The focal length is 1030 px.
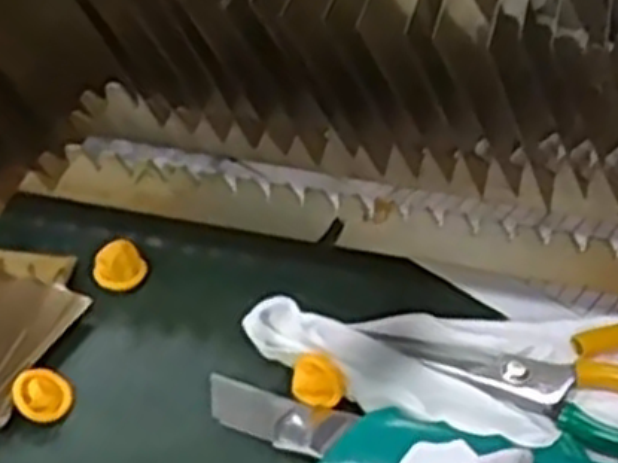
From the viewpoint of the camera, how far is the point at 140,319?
0.419m

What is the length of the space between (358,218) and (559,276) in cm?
8.2

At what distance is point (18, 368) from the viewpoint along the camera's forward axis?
0.385m

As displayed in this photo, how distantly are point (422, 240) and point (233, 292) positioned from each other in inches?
3.33

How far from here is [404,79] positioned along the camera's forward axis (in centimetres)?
38.0

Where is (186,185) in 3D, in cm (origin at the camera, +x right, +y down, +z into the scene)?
(-4.7, -1.8, 41.0)

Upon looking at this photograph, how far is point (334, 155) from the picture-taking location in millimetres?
434

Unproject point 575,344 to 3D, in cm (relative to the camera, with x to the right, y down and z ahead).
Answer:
(10.3, 4.4, 38.9)

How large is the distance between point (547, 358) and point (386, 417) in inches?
2.71

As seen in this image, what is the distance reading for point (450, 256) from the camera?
0.403 m

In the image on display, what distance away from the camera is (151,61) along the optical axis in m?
0.412

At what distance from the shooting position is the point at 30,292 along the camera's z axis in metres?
0.410

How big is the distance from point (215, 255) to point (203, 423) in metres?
0.088

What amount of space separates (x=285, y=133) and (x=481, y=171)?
0.263ft

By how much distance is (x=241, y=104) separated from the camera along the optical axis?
1.359 ft

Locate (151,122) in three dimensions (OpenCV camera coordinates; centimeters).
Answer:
(-6.6, -4.6, 44.5)

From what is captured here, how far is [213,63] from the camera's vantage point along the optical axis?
0.403 metres

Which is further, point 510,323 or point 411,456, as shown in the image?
point 510,323

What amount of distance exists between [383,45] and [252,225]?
9.2 cm
